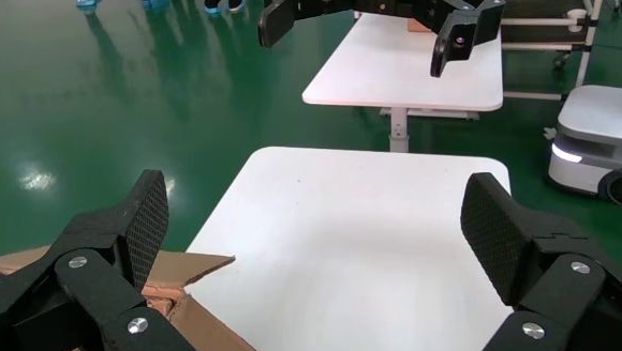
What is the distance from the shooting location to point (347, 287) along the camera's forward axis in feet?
2.58

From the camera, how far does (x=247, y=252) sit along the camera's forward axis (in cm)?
87.0

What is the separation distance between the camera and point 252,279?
2.676ft

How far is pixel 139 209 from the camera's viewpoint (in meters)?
0.13

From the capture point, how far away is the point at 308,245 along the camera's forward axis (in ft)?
2.86

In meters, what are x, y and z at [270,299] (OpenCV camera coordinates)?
(-0.068, 0.206, 0.779)

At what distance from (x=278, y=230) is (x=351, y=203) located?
0.16 metres

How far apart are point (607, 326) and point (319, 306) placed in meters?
0.69

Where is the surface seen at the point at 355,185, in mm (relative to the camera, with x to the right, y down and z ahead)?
(93, 21, 1006)

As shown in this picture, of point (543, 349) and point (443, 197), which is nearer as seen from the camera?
point (543, 349)

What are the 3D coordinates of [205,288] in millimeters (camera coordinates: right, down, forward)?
(-184, 196, 808)

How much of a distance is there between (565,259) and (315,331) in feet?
2.15

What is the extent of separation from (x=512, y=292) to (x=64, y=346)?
4.50 inches

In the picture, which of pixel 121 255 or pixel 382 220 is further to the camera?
pixel 382 220

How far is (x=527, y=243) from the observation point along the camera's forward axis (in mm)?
121

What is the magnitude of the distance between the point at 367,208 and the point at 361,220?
0.130 ft

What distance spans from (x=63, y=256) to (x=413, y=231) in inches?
32.17

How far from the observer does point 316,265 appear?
2.732ft

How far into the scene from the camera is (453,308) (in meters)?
0.74

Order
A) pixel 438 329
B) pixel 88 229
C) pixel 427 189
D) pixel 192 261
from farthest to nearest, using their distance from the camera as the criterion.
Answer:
pixel 427 189, pixel 438 329, pixel 192 261, pixel 88 229

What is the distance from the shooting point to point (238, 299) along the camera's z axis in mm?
783

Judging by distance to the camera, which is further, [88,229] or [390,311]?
[390,311]

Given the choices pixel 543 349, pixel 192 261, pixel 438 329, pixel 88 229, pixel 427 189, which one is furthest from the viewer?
pixel 427 189
